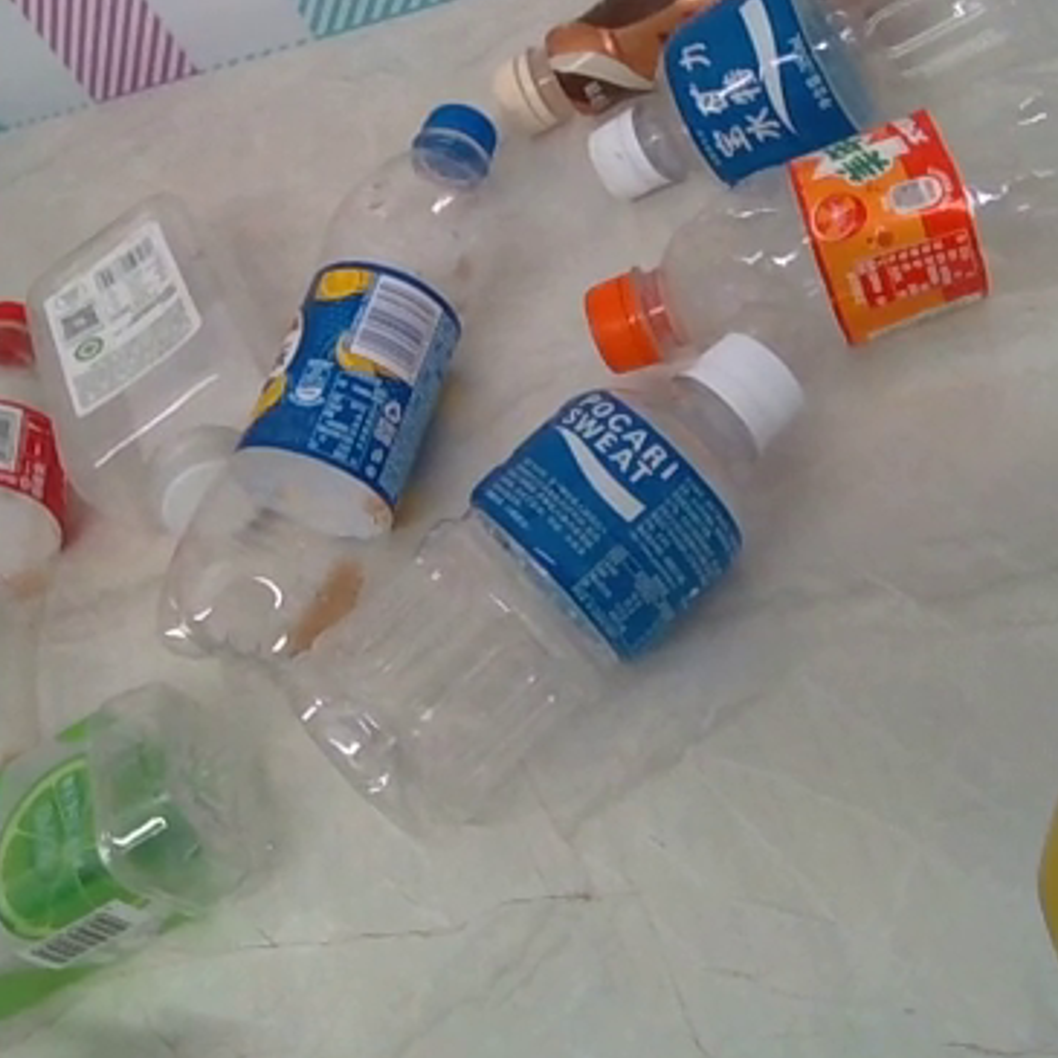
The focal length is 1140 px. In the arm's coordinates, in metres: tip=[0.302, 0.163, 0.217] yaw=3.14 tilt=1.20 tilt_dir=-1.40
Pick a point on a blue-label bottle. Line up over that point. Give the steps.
Blue-label bottle: pixel (584, 540)
Spot straight below the gripper: below the image
Offset right in the image ≈ -0.033 m
Offset up in the image ≈ 0.129 m
Image right, in the arm's axes = (cos(yaw), sin(yaw)) = (cos(3.14), sin(3.14)) = (-1.000, 0.002)
Image up, in the arm's axes = (-sin(yaw), cos(yaw)) = (-0.002, -1.000)
Move = offset right × image right + offset up × image up = -0.033 × (-1.000, 0.002) + 0.129 × (-0.002, -1.000) = (0.033, -0.129) m
Target = tip + move = (0.302, 0.163) + (0.033, -0.129) = (0.335, 0.034) m
Distance to move = √(0.033² + (-0.129)²) = 0.133 m
Lined up to begin with (within 0.02 m)? 0.133 ≥ 0.02, so no
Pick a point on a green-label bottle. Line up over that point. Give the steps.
Green-label bottle: pixel (47, 862)
Spot straight below the gripper: below the image
Offset right in the image ≈ -0.195 m
Offset up in the image ≈ 0.076 m
Image right, in the arm's axes = (cos(yaw), sin(yaw)) = (cos(3.14), sin(3.14)) = (-1.000, 0.002)
Image up, in the arm's axes = (-sin(yaw), cos(yaw)) = (-0.002, -1.000)
Move = offset right × image right + offset up × image up = -0.195 × (-1.000, 0.002) + 0.076 × (-0.002, -1.000) = (0.195, -0.076) m
Target = tip + move = (0.302, 0.163) + (0.195, -0.076) = (0.497, 0.087) m
Distance to move = √(0.195² + (-0.076)²) = 0.209 m
Lined up to begin with (within 0.02 m)? 0.209 ≥ 0.02, so no
